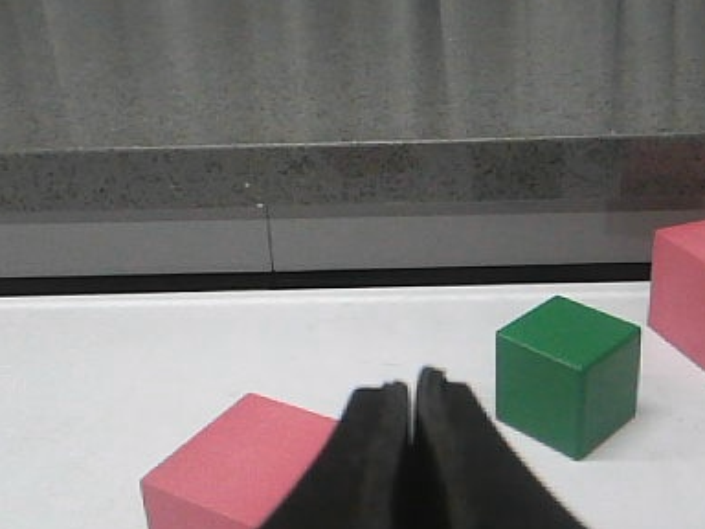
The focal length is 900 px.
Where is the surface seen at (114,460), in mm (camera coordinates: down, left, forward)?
(89, 108, 427)

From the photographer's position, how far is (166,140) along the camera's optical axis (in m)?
0.533

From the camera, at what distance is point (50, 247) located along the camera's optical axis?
56.9 centimetres

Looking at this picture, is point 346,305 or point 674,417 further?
point 346,305

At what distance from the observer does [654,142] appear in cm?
49.9

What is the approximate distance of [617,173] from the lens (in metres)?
0.511

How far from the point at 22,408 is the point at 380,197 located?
0.723 feet

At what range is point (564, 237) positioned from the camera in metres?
0.541

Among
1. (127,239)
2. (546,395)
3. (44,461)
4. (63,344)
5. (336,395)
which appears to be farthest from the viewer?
(127,239)

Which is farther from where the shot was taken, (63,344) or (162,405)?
(63,344)

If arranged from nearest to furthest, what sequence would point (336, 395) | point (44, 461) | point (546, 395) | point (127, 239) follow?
point (546, 395) < point (44, 461) < point (336, 395) < point (127, 239)

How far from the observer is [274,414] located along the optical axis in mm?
348

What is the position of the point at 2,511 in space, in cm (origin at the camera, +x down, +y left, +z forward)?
(10.5, 14.8, 40.1)

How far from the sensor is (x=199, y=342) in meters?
0.514

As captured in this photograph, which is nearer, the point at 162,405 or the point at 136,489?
the point at 136,489

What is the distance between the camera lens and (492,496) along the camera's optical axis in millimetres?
82

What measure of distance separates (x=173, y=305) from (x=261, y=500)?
26.5 cm

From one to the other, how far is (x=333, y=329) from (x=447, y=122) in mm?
141

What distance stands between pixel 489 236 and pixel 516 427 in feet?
0.515

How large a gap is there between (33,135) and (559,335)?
1.116 ft

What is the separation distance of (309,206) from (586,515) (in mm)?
247

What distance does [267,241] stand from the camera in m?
0.559

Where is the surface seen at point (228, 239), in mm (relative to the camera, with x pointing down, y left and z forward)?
(-15, 76, 559)
